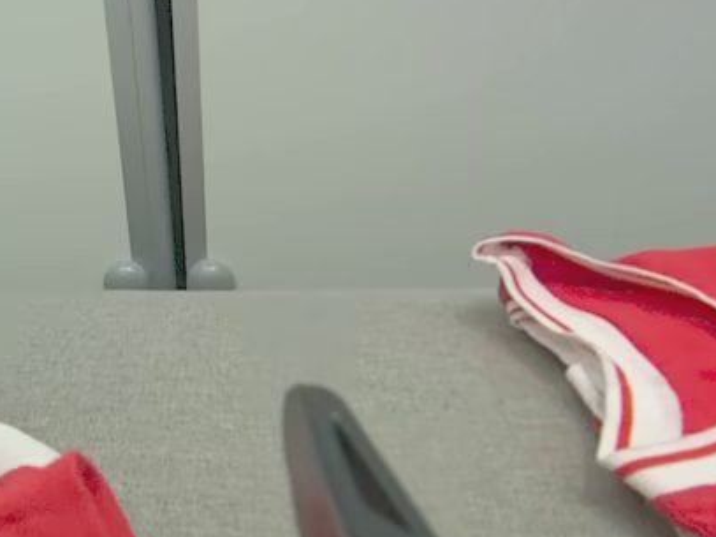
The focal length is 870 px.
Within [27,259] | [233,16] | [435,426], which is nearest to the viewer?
[435,426]

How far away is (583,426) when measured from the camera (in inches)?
12.23

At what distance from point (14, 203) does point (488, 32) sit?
0.373m

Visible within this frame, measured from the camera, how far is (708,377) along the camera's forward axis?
31.1cm

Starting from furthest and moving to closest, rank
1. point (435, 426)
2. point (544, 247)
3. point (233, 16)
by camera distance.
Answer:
1. point (233, 16)
2. point (544, 247)
3. point (435, 426)

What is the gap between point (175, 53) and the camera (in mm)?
633

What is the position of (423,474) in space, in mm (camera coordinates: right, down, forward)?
(20, 64, 278)

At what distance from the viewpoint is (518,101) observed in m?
0.666

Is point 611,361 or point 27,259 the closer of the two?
point 611,361

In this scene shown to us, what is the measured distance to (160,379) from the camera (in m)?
0.322

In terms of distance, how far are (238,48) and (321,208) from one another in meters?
0.137

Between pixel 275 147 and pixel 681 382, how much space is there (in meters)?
0.419

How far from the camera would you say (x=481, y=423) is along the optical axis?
0.308m

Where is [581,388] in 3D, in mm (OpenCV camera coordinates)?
(72, 41, 315)

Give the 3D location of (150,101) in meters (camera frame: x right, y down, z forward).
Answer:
(-0.155, -0.128, 0.650)

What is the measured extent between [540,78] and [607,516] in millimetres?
443

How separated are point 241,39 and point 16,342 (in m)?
0.350

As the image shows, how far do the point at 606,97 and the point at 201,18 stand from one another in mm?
285

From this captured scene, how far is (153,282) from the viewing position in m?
0.709

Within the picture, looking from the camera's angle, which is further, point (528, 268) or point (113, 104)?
point (113, 104)

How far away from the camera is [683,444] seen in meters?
0.266

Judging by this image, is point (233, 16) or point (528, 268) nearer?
point (528, 268)

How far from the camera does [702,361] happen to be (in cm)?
31.9
